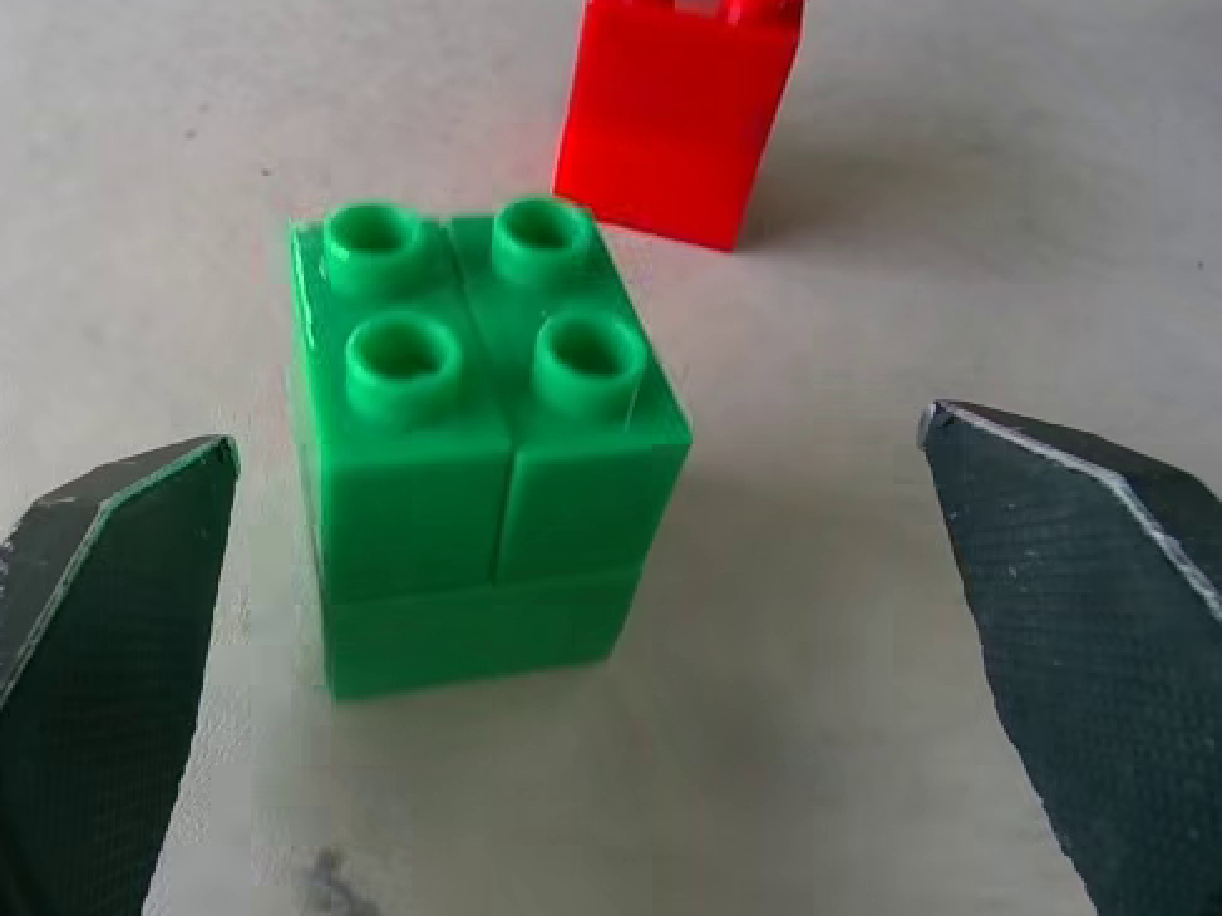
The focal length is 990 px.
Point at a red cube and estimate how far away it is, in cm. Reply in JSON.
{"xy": [696, 21], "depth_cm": 14.1}
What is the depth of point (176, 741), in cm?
8.7
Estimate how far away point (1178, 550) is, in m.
0.066
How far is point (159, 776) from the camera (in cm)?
8.2
